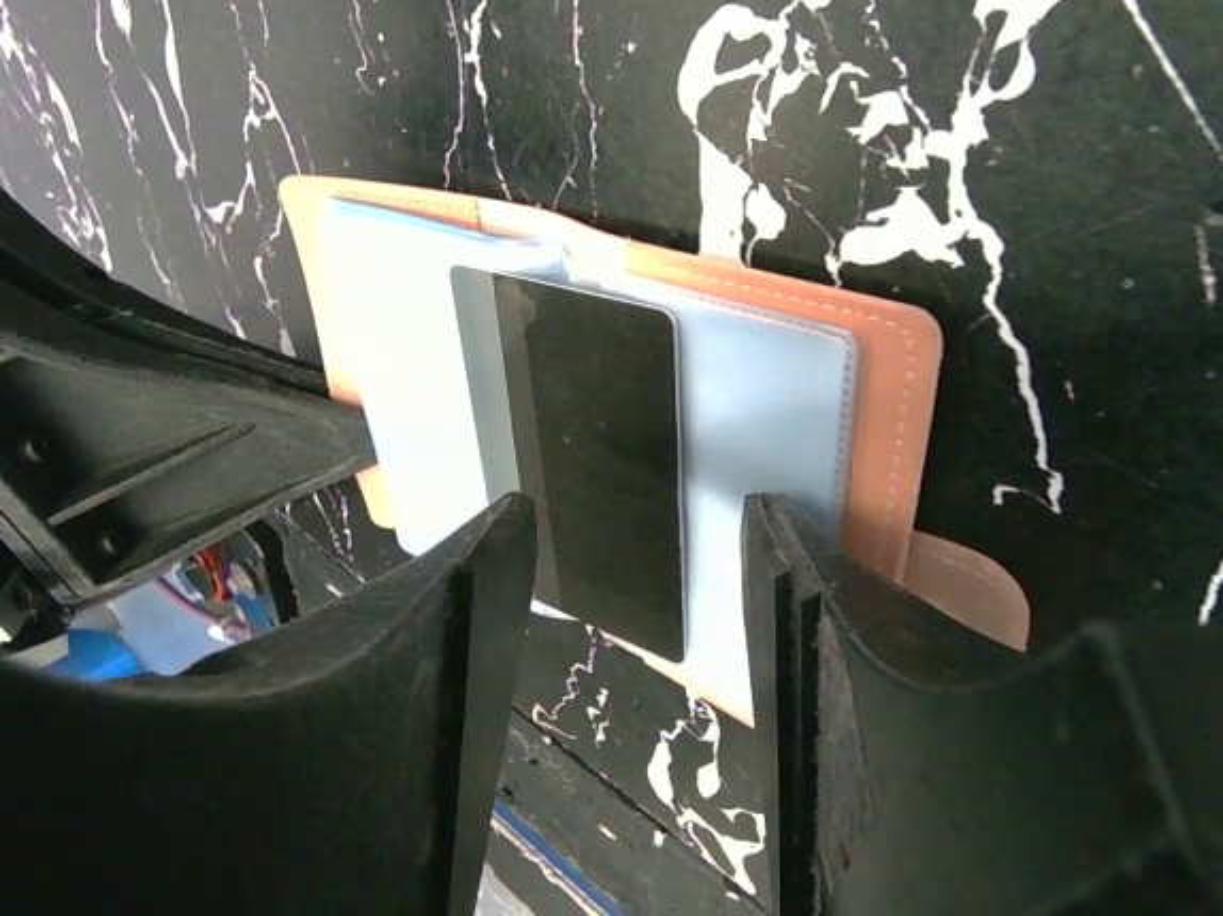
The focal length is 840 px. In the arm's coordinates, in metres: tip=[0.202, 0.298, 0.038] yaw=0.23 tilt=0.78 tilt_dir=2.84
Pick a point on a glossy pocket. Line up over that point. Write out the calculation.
Glossy pocket: pixel (608, 437)
Where the gripper would land: (684, 475)
Offset right in the picture ≈ -0.018 m
Offset up in the picture ≈ 0.002 m
Picture right, in the arm's axes = (cos(yaw), sin(yaw)) = (cos(0.23), sin(0.23)) = (0.974, 0.228)
Picture up, in the arm's axes = (-sin(yaw), cos(yaw)) = (-0.228, 0.974)
Move = offset right * picture right + offset up * picture up = -0.018 * (0.974, 0.228) + 0.002 * (-0.228, 0.974) = (-0.018, -0.002) m
New position = tip + move = (0.202, 0.298) + (-0.018, -0.002) = (0.184, 0.296) m
Length of the move = sqrt((-0.018)^2 + (-0.002)^2) = 0.018 m
Lined up to begin with (within 0.02 m)? 0.018 < 0.02, so yes
